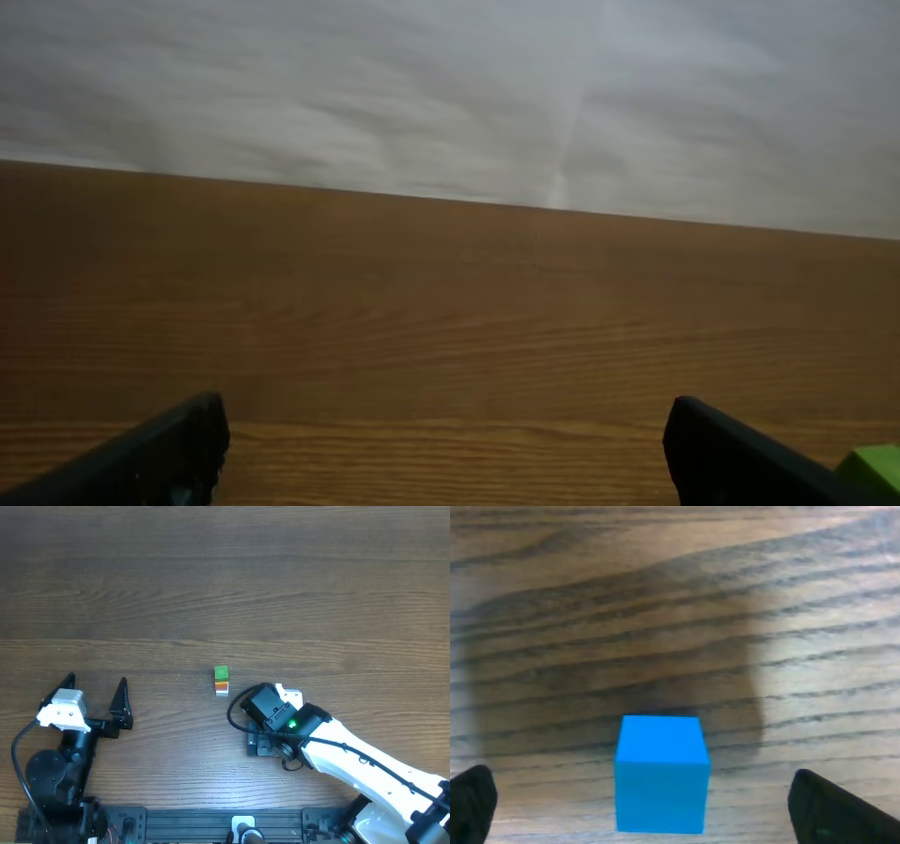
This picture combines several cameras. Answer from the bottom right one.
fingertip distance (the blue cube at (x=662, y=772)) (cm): 1.9
